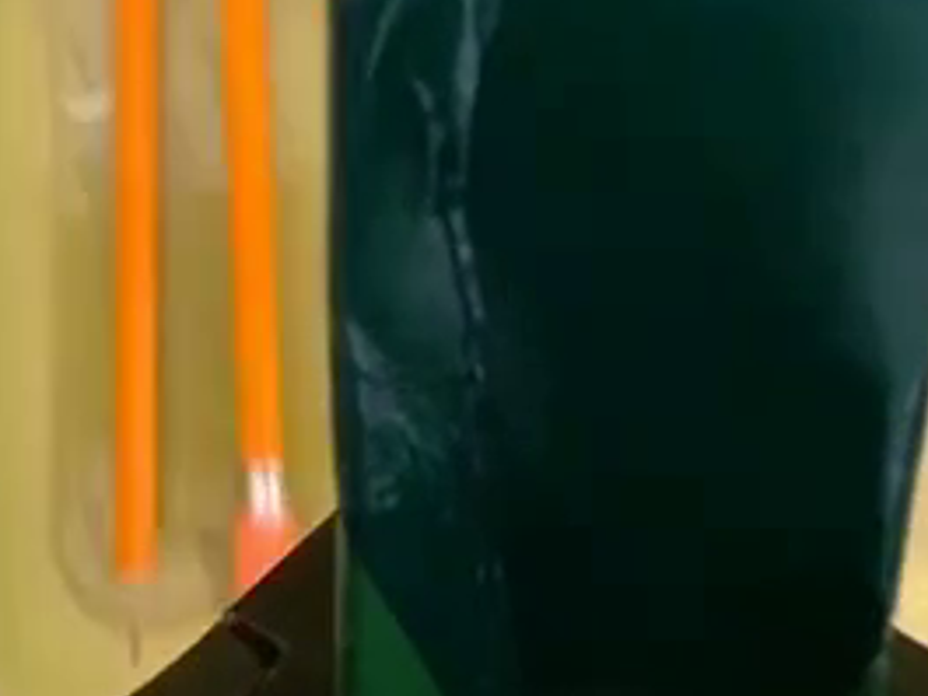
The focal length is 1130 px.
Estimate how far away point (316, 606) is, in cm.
7.5
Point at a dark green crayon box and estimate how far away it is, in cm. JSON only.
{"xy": [653, 285], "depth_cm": 5.2}
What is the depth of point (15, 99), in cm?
19.2
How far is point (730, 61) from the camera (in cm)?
5.0
